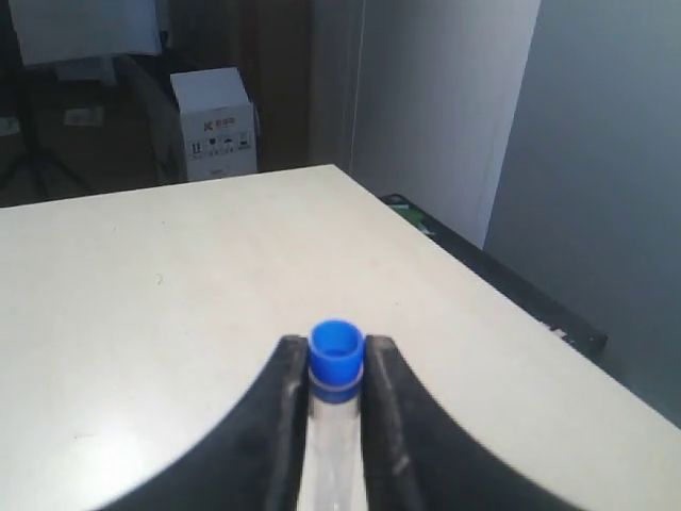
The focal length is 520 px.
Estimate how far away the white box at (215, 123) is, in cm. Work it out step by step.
True size ≈ 19.4 cm
Edges: (181, 129), (253, 117)
Apparent size = sqrt((253 - 181)^2 + (129 - 117)^2) = 73 px
Depth = focal length * true size / apparent size = 520 * 19.4 / 73 = 138.2 cm
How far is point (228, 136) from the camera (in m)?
1.417
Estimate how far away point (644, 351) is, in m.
0.761
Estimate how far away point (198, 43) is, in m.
1.844
